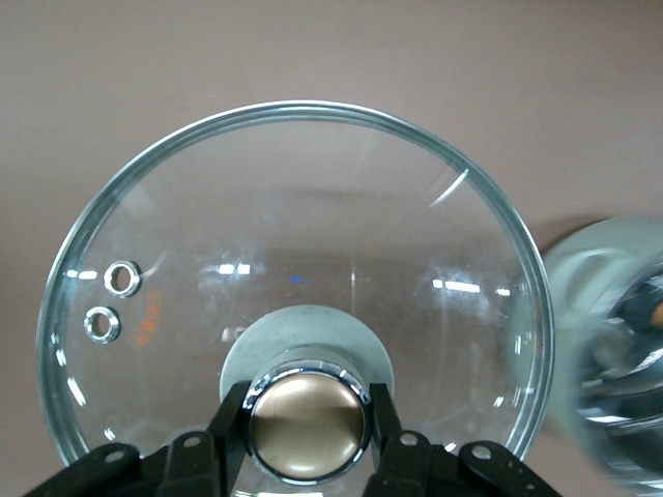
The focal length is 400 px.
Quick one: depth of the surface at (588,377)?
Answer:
0.33 m.
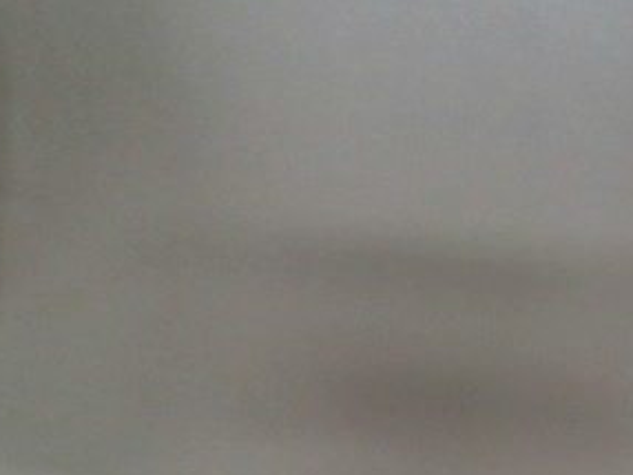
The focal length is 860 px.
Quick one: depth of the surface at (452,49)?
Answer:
0.55 m.
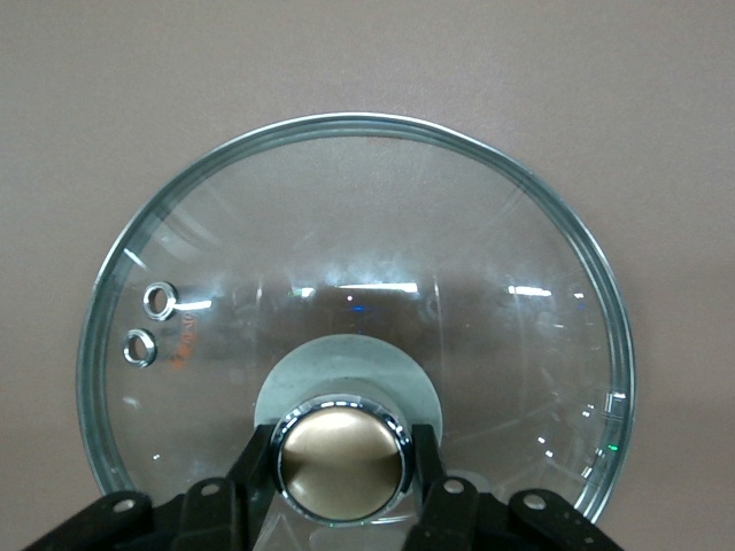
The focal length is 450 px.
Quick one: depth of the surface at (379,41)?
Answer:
0.18 m.
